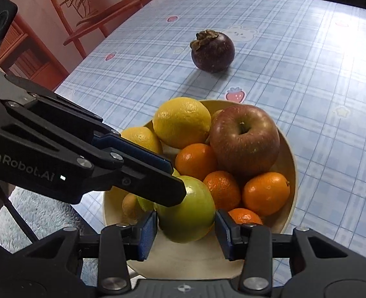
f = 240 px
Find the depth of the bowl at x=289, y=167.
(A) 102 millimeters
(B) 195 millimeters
(B)

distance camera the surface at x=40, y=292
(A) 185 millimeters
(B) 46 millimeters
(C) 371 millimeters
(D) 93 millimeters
(B)

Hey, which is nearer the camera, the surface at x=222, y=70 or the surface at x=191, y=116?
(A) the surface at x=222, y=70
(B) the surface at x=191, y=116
(B)

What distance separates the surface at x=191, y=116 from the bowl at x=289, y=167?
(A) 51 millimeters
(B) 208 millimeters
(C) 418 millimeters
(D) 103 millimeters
(D)

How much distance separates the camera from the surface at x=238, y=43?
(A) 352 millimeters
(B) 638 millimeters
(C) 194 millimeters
(A)

